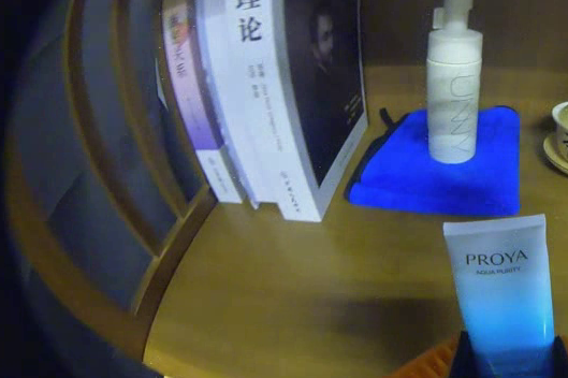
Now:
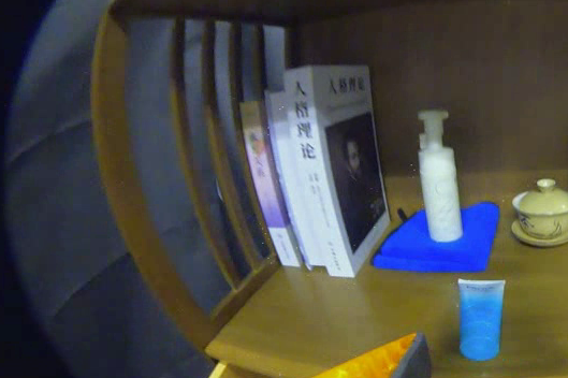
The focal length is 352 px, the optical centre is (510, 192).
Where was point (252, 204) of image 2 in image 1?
[171, 119]
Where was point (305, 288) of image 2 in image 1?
[253, 234]
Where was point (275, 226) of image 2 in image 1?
[204, 147]
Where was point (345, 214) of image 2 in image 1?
[305, 124]
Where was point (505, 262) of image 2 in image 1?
[534, 198]
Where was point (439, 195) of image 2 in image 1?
[454, 98]
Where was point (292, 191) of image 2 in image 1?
[225, 95]
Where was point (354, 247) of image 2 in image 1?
[320, 175]
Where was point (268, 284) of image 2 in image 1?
[204, 230]
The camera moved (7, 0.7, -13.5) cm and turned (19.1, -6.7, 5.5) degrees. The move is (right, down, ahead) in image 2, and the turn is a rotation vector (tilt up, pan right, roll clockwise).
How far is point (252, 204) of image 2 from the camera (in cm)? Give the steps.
Match in image 1: (171, 119)
Lens distortion: too large to triangulate
Depth ~ 35.0 cm
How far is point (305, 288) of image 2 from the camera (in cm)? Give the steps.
Match in image 1: (253, 234)
Lens distortion: too large to triangulate
Depth ~ 35.1 cm
